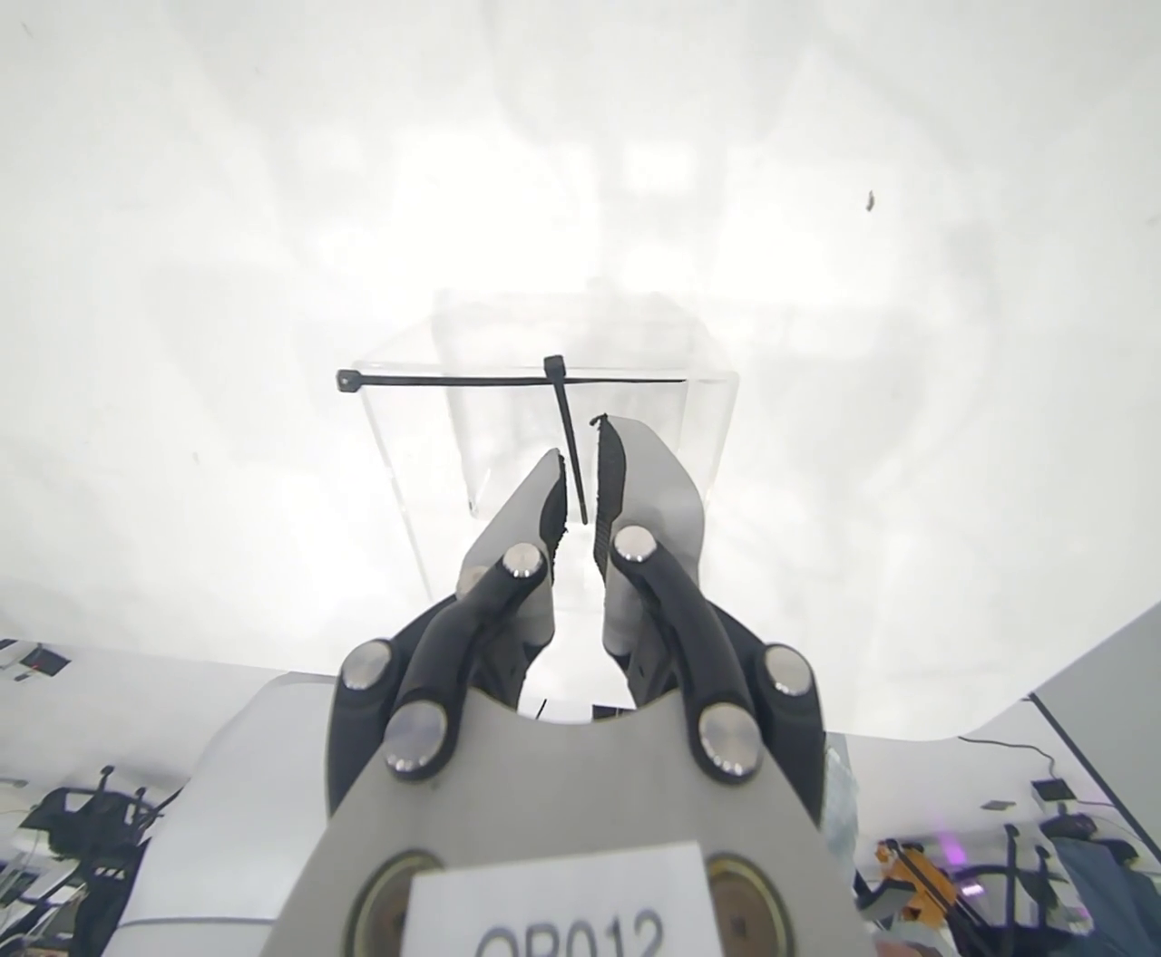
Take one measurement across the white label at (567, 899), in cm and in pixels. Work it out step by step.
Real span ≈ 3.3 cm
Endpoints: (409, 899), (709, 899)
Apparent span = 709 - 409 = 300 px
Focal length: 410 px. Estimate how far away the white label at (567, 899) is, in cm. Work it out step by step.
Depth = focal length × real span / apparent span = 410 × 3.3 / 300 = 4.5 cm
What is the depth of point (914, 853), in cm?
243.8
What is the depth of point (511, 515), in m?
0.104
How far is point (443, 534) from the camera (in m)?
0.185
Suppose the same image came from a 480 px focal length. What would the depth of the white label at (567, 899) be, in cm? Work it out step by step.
Depth = focal length × real span / apparent span = 480 × 3.3 / 300 = 5.3 cm
